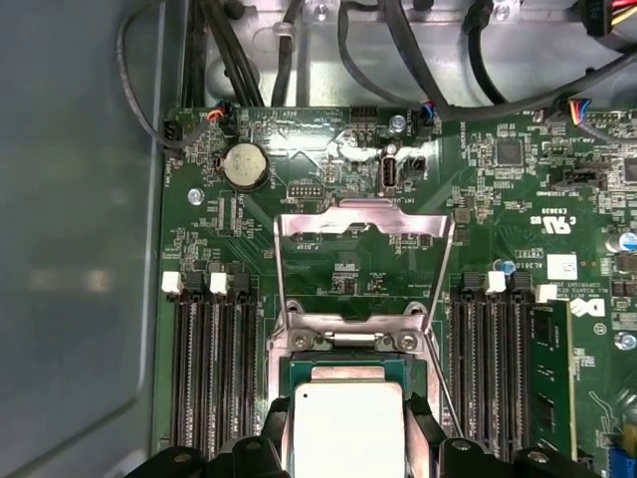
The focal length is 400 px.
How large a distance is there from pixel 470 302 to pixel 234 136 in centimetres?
13.2

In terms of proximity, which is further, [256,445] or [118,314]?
[118,314]

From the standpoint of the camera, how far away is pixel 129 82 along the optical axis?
151mm

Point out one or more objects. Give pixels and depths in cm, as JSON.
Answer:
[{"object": "cpu cover", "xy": [298, 224], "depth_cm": 13.5}]

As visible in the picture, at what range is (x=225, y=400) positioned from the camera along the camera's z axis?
175 millimetres

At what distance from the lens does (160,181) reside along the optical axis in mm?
186

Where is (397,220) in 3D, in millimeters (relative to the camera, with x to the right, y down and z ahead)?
(27, -8, 133)

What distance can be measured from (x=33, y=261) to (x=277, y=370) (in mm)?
104

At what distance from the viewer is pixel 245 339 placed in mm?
177

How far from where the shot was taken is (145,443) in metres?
0.174

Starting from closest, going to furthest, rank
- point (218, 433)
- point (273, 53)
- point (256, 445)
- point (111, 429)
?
point (256, 445)
point (111, 429)
point (218, 433)
point (273, 53)

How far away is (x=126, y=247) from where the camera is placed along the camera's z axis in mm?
161

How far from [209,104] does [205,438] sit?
0.164 m

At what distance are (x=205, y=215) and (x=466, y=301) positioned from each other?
0.124 metres

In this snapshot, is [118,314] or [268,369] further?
[268,369]

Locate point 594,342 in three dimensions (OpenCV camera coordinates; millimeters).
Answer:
(124, 43, 174)

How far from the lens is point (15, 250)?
4.10 inches

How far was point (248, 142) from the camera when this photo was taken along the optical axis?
0.187 meters
